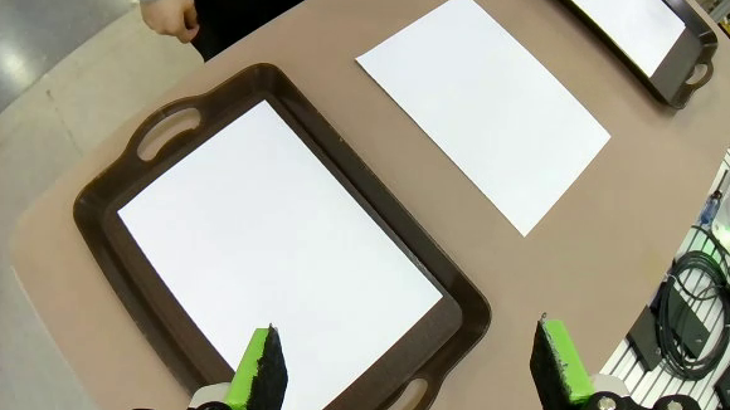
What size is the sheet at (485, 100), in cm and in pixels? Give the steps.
True span ≈ 29.5 cm
Edges: (412, 23), (568, 187)
Span in the image = √((568 − 412)² + (187 − 23)²) = 226 px
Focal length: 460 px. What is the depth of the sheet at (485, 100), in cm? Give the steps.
Distance = focal length × true span / span in the image = 460 × 29.5 / 226 = 60.0 cm
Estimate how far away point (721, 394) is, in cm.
64.7
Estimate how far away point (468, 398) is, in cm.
45.2
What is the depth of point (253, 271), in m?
0.443
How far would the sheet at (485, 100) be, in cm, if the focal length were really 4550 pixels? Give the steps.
Distance = focal length × true span / span in the image = 4550 × 29.5 / 226 = 593.9 cm
